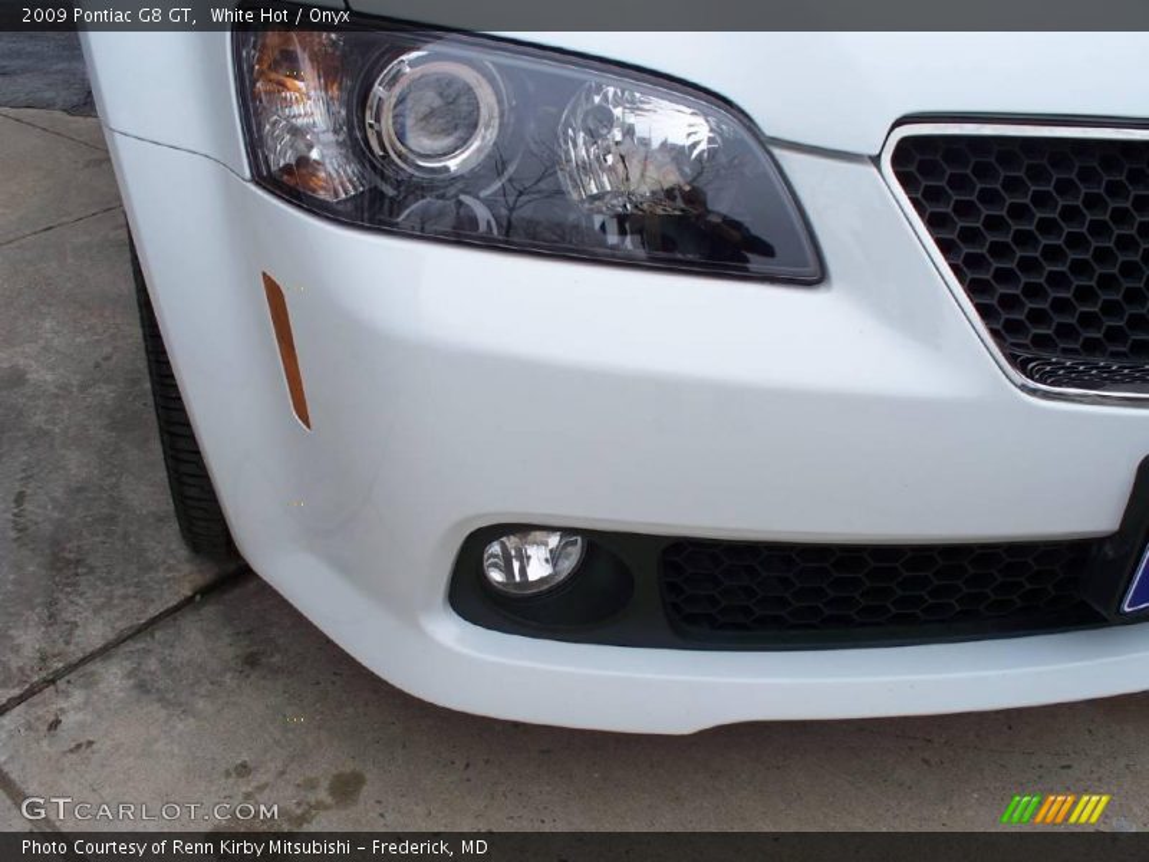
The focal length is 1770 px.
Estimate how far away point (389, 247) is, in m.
1.405
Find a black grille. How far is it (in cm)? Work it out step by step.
Pixel: (872, 588)
Endpoints: (665, 588), (1079, 588)
Apparent size = 1079 - 665 = 414 px
Physical size ≈ 37.3 cm
Distance from the camera = focal length × physical size / apparent size = 1770 × 37.3 / 414 = 159.5 cm
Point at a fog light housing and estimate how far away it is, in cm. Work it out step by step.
Pixel: (532, 561)
Endpoints: (483, 572), (585, 549)
Apparent size = √((585 - 483)² + (572 - 549)²) = 105 px
Physical size ≈ 9.2 cm
Distance from the camera = focal length × physical size / apparent size = 1770 × 9.2 / 105 = 155.1 cm
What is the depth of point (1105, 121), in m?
1.422
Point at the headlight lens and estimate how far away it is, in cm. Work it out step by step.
Pixel: (516, 151)
Endpoints: (240, 86), (800, 216)
Apparent size = √((800 - 240)² + (216 - 86)²) = 575 px
Physical size ≈ 46.0 cm
Distance from the camera = focal length × physical size / apparent size = 1770 × 46.0 / 575 = 141.6 cm
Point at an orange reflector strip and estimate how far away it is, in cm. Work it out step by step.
Pixel: (286, 348)
Endpoints: (266, 273), (308, 428)
Apparent size = √((308 - 266)² + (428 - 273)²) = 161 px
Physical size ≈ 13.5 cm
Distance from the camera = focal length × physical size / apparent size = 1770 × 13.5 / 161 = 148.4 cm
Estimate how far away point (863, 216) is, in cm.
140.9
